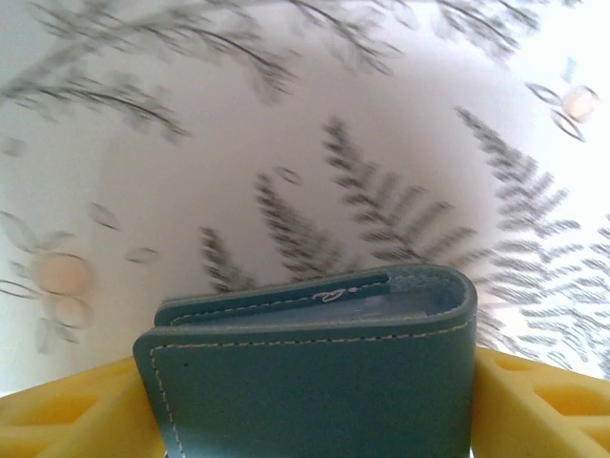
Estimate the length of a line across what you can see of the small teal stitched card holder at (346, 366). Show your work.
Real size ≈ 6.6 cm
Edges: (136, 361), (474, 361)
Size in the image = 474 - 136 = 338 px
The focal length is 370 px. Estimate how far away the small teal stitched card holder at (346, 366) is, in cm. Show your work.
Distance from the camera = focal length * real size / size in the image = 370 * 6.6 / 338 = 7.2 cm
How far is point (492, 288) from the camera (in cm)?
9.7
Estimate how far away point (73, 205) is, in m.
0.082
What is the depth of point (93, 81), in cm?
7.5
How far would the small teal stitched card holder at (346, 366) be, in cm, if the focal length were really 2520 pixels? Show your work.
Distance from the camera = focal length * real size / size in the image = 2520 * 6.6 / 338 = 49.2 cm
